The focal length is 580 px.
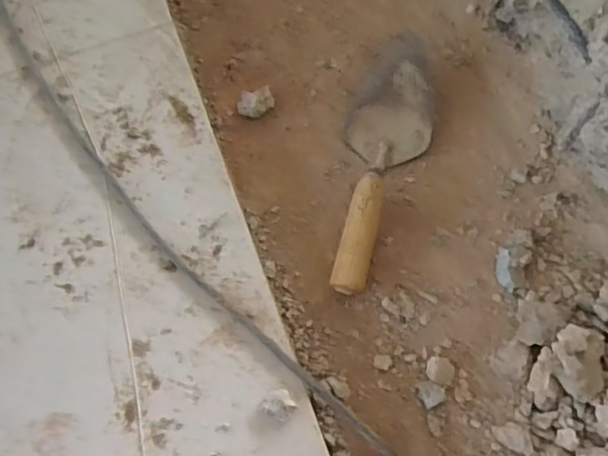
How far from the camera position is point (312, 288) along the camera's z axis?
58.7 centimetres

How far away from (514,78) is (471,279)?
247 millimetres

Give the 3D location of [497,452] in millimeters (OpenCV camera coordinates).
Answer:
(173, 200, 514)

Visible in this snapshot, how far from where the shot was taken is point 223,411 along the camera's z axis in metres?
0.51

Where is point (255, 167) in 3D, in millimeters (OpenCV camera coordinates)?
(-54, -67, 644)

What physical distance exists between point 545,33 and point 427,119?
0.15 meters

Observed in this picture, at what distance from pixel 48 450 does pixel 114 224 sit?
218 millimetres

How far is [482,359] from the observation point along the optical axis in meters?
0.55

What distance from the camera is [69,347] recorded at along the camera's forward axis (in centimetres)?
55.0

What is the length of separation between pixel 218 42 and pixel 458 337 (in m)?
0.45

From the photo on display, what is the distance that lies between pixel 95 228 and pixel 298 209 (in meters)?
0.21

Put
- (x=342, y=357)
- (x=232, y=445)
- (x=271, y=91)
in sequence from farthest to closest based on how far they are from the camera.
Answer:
1. (x=271, y=91)
2. (x=342, y=357)
3. (x=232, y=445)

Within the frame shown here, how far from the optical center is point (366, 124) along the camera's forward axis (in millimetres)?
644

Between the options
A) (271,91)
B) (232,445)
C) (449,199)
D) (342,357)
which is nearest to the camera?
(232,445)

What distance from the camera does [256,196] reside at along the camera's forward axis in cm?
62.9

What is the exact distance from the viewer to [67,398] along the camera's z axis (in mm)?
534

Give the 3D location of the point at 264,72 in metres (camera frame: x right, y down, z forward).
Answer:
(-0.048, -0.189, 0.699)

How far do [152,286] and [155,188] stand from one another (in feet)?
0.35

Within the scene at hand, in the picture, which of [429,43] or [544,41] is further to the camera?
[429,43]

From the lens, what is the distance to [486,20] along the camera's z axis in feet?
2.23

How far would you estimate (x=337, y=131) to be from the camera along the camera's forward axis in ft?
2.15

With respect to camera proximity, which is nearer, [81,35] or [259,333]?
[259,333]
